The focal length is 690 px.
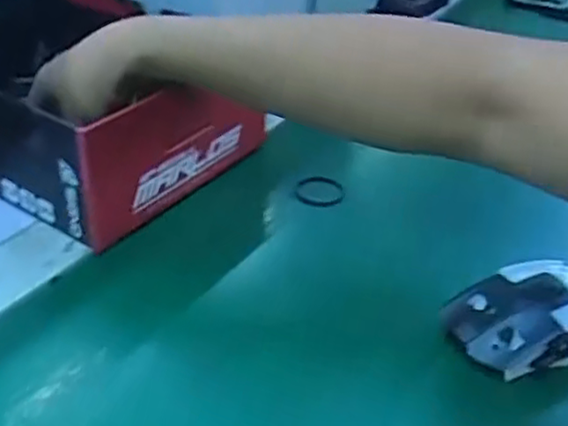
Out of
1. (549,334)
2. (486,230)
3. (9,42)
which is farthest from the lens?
(9,42)

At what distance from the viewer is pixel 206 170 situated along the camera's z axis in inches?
20.21

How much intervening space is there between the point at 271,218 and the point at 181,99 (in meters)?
0.12

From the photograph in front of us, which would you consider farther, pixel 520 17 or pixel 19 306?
pixel 520 17

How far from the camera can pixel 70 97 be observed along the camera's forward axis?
43.5 cm

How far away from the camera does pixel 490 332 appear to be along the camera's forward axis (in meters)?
0.37

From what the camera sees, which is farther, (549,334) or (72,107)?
(72,107)

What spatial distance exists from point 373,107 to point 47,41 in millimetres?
343

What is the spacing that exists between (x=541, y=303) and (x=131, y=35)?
0.913ft

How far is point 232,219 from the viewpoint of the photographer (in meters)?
0.52

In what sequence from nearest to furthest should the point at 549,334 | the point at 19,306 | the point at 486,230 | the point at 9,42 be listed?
the point at 549,334 < the point at 19,306 < the point at 486,230 < the point at 9,42

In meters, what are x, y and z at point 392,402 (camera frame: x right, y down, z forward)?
(0.065, 0.114, 0.419)

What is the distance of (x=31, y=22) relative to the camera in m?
0.60

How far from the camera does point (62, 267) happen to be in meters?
0.43

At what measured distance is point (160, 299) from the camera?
0.45m

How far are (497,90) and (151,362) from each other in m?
0.25

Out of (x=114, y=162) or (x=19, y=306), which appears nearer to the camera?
(x=19, y=306)

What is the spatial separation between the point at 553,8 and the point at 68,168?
2.173 feet

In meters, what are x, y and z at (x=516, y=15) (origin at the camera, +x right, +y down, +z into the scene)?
(0.277, -0.236, 0.841)

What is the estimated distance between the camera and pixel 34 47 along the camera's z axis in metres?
0.60

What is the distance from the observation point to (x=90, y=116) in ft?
1.45

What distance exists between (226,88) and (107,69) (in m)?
0.07

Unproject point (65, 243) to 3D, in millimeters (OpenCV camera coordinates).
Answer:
(-143, 20, 448)
